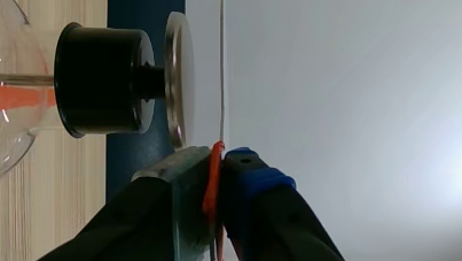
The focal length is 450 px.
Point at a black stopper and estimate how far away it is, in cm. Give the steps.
Pixel: (108, 79)
Edge pixels: (109, 29), (109, 132)
Size in the image = 132 - 29 = 103 px
Physical size ~ 3.4 cm
Distance = focal length * physical size / size in the image = 450 * 3.4 / 103 = 14.9 cm
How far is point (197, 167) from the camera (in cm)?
11.7
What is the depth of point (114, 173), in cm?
59.5
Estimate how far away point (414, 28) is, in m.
1.115
